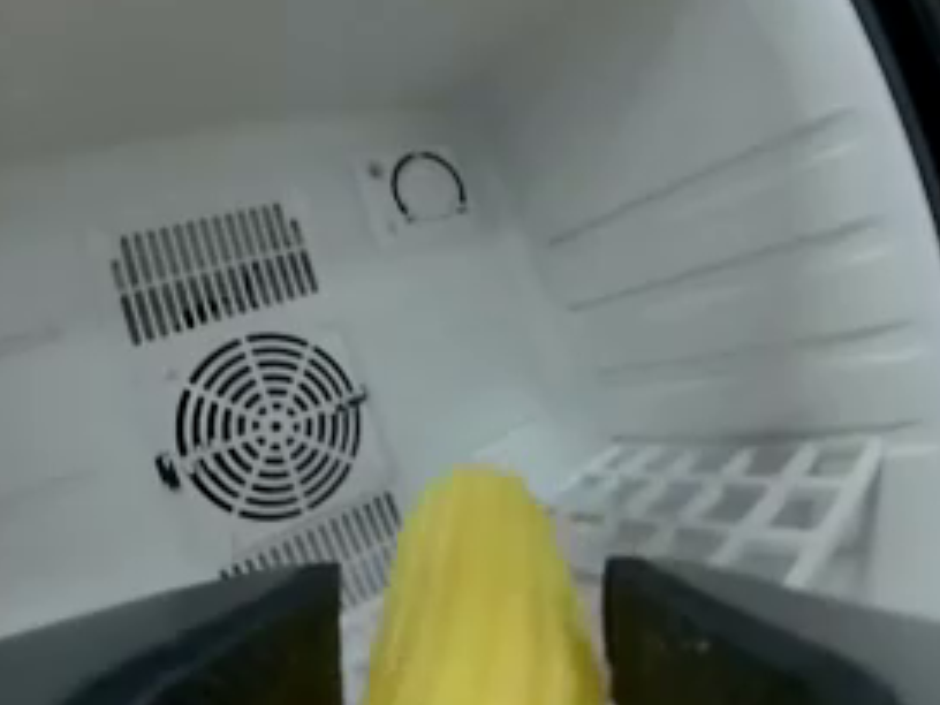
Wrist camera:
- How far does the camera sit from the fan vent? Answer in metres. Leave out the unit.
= 0.225
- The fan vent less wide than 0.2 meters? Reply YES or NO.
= YES.
